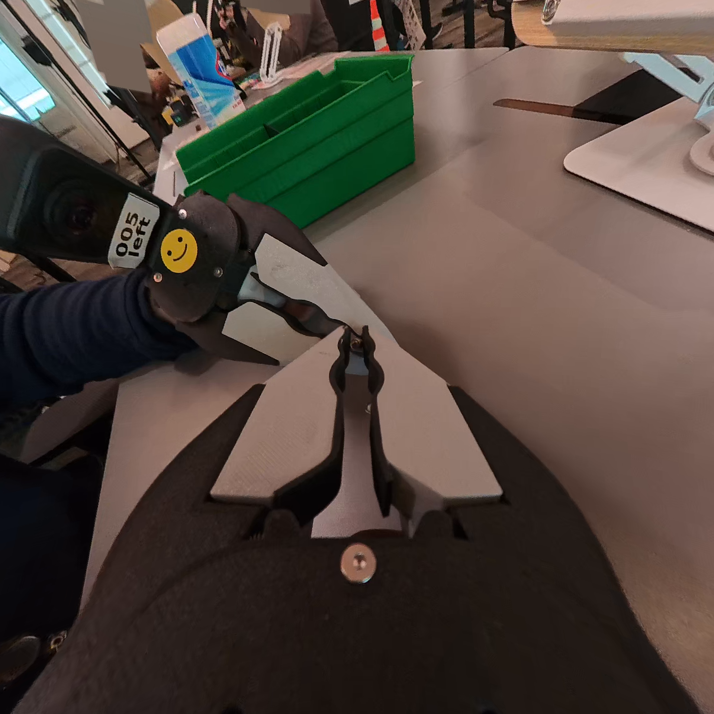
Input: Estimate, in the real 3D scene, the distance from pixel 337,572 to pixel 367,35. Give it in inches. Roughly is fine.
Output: About 98 inches.
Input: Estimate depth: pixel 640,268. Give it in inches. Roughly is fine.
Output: About 8 inches.
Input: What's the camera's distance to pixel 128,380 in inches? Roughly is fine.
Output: About 13 inches.
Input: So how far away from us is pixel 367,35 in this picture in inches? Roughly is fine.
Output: About 67 inches.
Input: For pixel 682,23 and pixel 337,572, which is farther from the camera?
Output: Pixel 682,23.
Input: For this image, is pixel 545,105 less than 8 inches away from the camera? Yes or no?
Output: No.
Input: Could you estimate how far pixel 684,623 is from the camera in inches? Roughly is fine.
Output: About 4 inches.
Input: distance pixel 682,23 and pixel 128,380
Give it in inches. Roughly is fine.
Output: About 19 inches.
